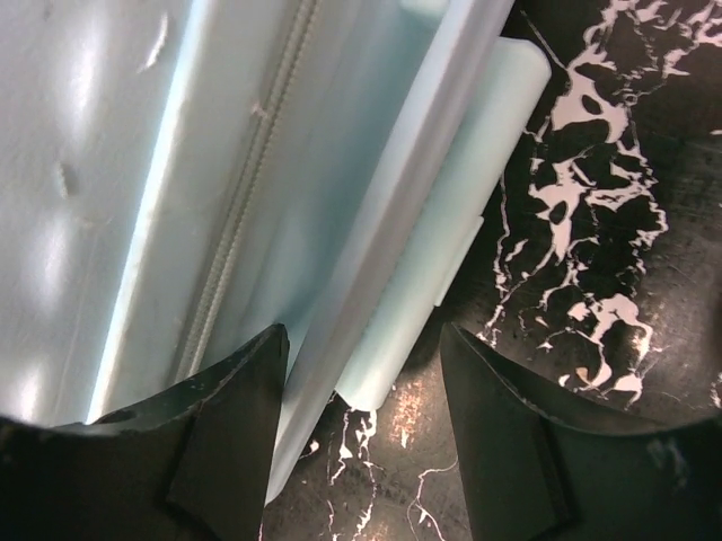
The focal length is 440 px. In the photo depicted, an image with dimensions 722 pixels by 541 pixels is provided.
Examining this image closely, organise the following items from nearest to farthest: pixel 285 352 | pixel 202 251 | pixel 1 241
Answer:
pixel 1 241, pixel 202 251, pixel 285 352

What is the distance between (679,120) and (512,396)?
139mm

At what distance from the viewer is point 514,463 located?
77 mm

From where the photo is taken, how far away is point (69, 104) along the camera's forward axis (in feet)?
0.208

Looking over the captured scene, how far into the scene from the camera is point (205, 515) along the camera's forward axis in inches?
3.12

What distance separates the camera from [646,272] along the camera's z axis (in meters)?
0.169

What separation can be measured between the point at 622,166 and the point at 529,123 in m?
0.040

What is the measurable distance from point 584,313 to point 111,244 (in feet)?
0.563

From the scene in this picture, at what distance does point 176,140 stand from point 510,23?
0.530ft

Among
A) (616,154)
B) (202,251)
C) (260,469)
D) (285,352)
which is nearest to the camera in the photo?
(202,251)

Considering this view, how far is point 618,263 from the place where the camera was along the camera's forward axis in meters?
0.173

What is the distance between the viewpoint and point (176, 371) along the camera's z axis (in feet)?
0.356

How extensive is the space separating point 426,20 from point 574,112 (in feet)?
0.301

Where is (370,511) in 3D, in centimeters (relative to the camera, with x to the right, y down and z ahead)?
(0.3, 13.1, 24.4)

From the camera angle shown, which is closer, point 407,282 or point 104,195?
point 104,195

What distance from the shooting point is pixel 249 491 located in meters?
0.107

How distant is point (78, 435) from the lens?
45mm

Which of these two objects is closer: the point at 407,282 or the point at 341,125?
the point at 341,125

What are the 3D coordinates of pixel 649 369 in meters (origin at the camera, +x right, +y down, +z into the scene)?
(0.112, 0.037, 0.172)

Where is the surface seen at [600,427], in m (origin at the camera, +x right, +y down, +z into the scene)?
(0.034, 0.022, 0.063)

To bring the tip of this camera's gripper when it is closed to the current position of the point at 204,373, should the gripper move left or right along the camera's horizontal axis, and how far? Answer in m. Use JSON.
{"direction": "left", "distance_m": 0.034}

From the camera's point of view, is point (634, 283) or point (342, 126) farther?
point (634, 283)

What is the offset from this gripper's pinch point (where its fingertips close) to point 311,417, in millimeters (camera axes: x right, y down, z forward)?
(-17, 31, 7)

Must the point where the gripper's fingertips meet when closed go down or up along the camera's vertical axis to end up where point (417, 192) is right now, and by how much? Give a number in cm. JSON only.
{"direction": "up", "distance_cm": 4.3}

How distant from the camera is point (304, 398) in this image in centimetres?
14.4

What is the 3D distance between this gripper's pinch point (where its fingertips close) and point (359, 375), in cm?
5.8
